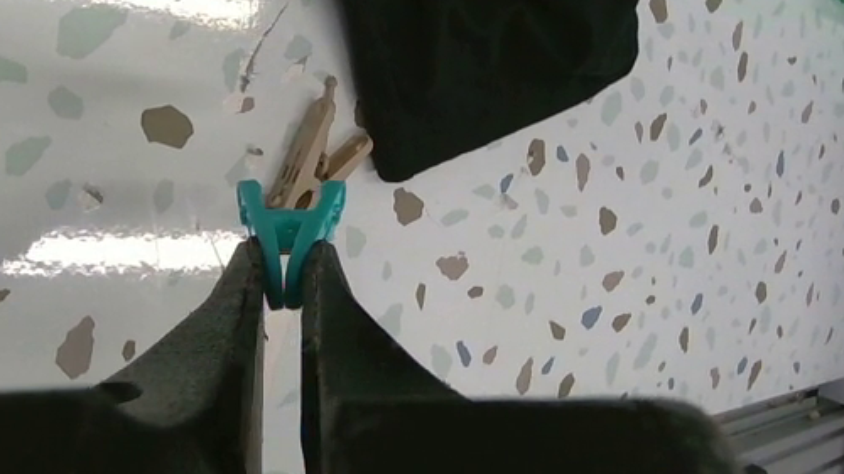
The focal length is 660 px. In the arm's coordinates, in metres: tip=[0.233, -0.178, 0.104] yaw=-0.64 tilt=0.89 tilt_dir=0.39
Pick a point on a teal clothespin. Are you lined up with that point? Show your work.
Teal clothespin: pixel (282, 231)
Spot straight below the gripper: (289, 251)
Offset right in the picture ≈ 0.001 m
Offset up in the picture ≈ 0.004 m
Picture right, in the arm's axes = (cos(yaw), sin(yaw)) = (cos(-0.64), sin(-0.64)) = (0.802, -0.597)
Picture up, in the arm's axes = (-sin(yaw), cos(yaw)) = (0.597, 0.802)
Move = offset right × picture right + offset up × picture up = 0.001 × (0.802, -0.597) + 0.004 × (0.597, 0.802) = (0.003, 0.003) m
Target = tip + move = (0.233, -0.178) + (0.003, 0.003) = (0.236, -0.175) m
Distance to move = √(0.003² + 0.003²) = 0.004 m
Lined up (within 0.02 m)? 0.004 < 0.02, so yes
